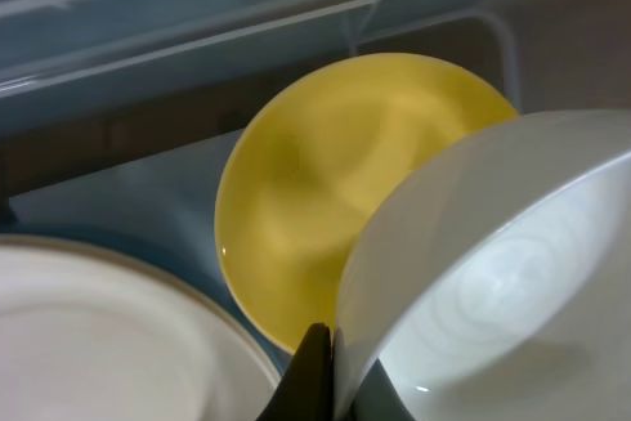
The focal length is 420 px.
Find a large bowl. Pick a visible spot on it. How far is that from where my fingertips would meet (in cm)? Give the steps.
Where the fingertips would meet: pixel (336, 344), depth ≈ 9.5 cm
Large bowl: pixel (377, 111), depth ≈ 17.1 cm
Ahead = object depth - fingertip depth = 17.1 - 9.5 = 7.6 cm
Right of the fingertips ≈ 1.6 cm
Down from the fingertips ≈ -6.9 cm
Distance = √(ahead² + right² + down²) = √(7.6² + 1.6² + (-6.9)²) = 10.4 cm
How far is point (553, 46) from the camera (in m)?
0.203
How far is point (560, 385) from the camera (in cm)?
12.9
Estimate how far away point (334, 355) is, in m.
0.081
